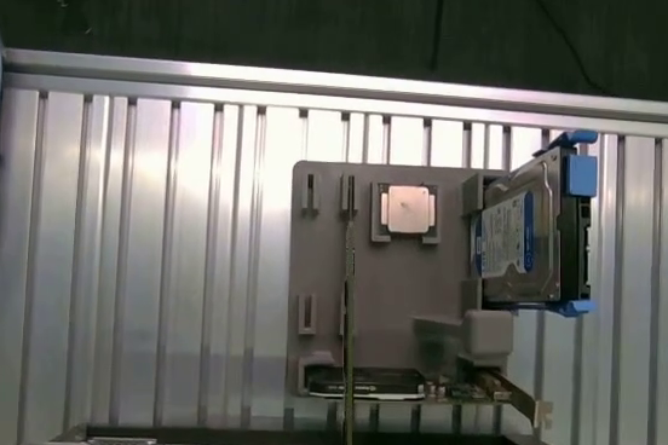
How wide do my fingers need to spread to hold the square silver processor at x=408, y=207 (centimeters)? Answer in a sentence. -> Width-wise, the square silver processor at x=408, y=207 comes in at 4.9cm.
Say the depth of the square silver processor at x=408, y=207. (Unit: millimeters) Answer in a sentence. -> The range from the camera to the square silver processor at x=408, y=207 is 431mm.
